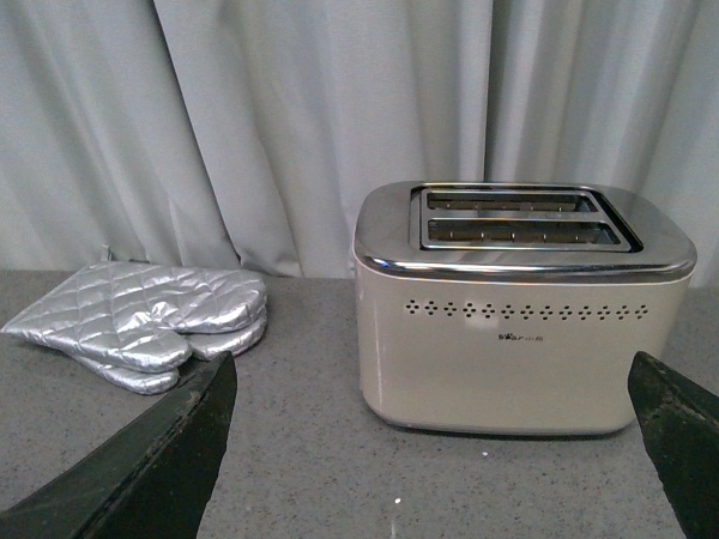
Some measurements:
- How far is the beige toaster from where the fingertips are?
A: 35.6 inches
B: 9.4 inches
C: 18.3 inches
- B
